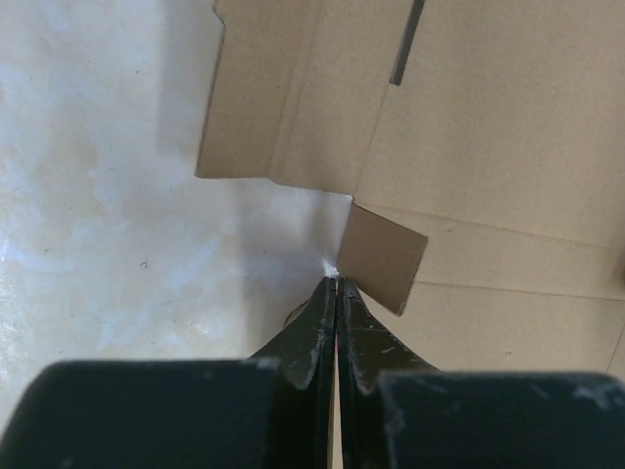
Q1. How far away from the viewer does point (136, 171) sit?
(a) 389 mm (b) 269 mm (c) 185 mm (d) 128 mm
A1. (d) 128 mm

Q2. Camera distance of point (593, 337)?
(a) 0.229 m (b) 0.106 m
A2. (a) 0.229 m

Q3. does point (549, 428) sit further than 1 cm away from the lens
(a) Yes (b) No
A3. (a) Yes

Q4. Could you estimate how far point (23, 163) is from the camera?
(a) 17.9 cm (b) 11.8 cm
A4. (b) 11.8 cm

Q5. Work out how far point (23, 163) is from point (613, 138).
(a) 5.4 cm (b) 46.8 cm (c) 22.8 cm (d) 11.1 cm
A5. (c) 22.8 cm

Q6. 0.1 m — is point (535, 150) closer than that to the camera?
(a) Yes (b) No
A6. (b) No

